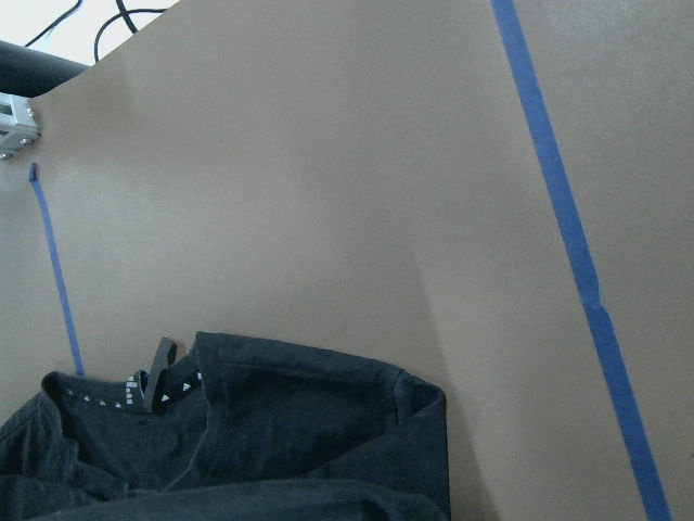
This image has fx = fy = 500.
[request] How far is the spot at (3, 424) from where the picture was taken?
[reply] The spot at (3, 424) sits about 478 mm away.
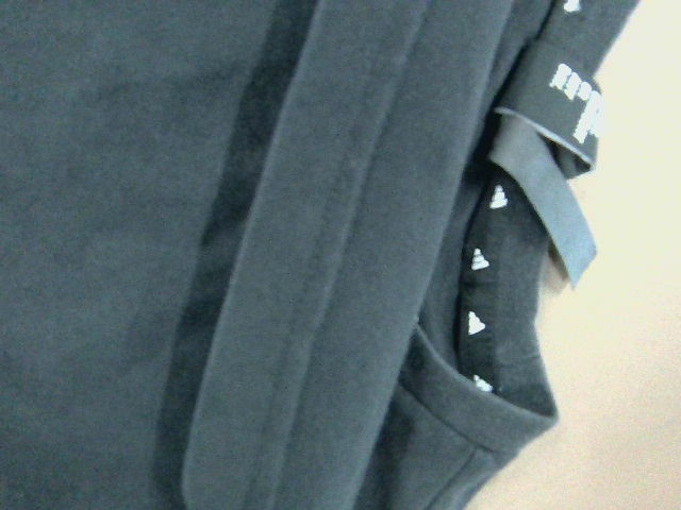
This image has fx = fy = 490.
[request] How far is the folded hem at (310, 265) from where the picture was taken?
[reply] The folded hem at (310, 265) sits about 117 mm away.
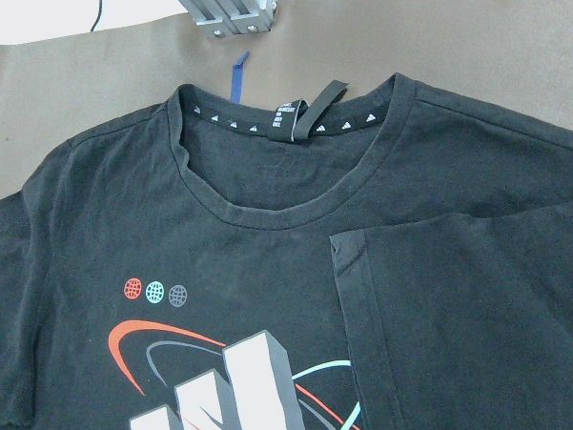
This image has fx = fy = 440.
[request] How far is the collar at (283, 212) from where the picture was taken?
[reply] The collar at (283, 212) sits about 336 mm away.
